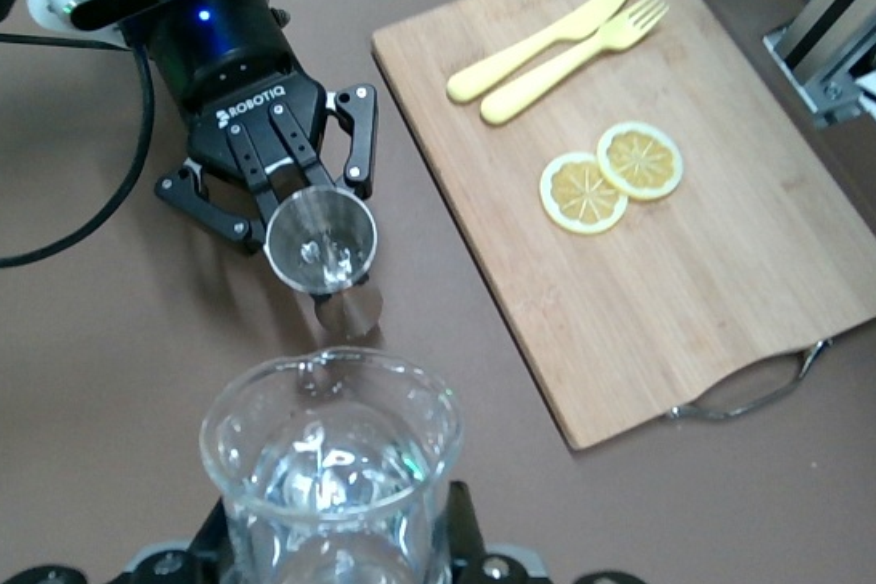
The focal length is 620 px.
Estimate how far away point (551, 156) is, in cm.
42.0
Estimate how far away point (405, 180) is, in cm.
44.1
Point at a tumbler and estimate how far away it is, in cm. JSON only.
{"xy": [332, 517], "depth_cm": 11.4}
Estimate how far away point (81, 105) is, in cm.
47.3
